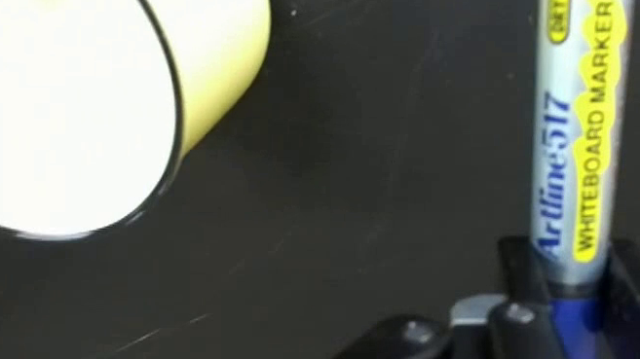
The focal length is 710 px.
depth at the spot at pixel [230, 225]: 301 mm
d(the spot at pixel [178, 177], the spot at pixel [559, 227]): 186 mm
depth at the spot at pixel [559, 227]: 144 mm
straight-line distance the spot at pixel [230, 225] to the spot at pixel [339, 128]: 66 mm
depth to the spot at pixel [339, 128]: 268 mm
camera-to-spot at pixel [306, 112] distance: 268 mm
closer one (the spot at pixel [178, 177], the spot at pixel [366, 345]): the spot at pixel [366, 345]
